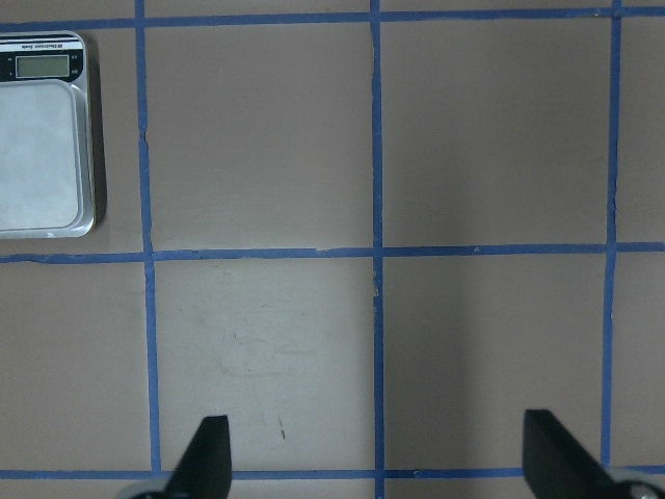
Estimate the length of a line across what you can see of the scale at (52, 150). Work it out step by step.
Actual span ≈ 20.4 cm
Edges: (52, 32), (52, 237)
Span in the image = 237 - 32 = 205 px
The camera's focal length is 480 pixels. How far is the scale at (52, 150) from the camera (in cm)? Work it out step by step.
Depth = focal length · actual span / span in the image = 480 · 20.4 / 205 = 47.8 cm
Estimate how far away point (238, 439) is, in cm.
51.6
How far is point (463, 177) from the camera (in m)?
0.495
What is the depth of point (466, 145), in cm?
49.3
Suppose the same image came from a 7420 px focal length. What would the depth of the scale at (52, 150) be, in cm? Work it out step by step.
Depth = focal length · actual span / span in the image = 7420 · 20.4 / 205 = 738.4 cm
